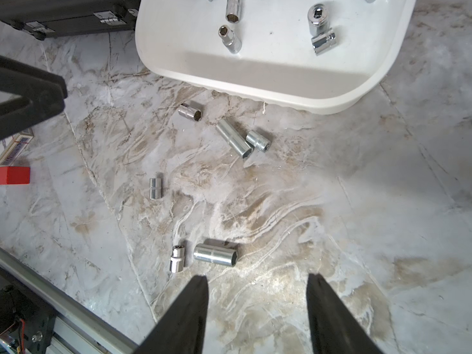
From the camera's view, if the gripper moved a little leftward, would the space between it and the short socket seen at column 317, row 14 get larger or smaller?
Larger
To place a caption next to the short socket seen at column 317, row 14 inside the gap between the short socket seen at column 317, row 14 and the gripper, should it sit to the right or left of the short socket seen at column 317, row 14?
Left
